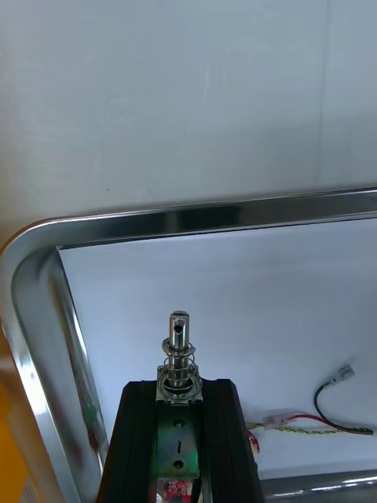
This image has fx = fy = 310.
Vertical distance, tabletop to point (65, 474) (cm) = 2.6
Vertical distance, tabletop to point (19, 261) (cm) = 2.9
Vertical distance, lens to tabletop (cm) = 15.9
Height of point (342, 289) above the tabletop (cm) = 0.0
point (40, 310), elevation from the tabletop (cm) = 1.6
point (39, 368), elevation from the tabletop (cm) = 2.6
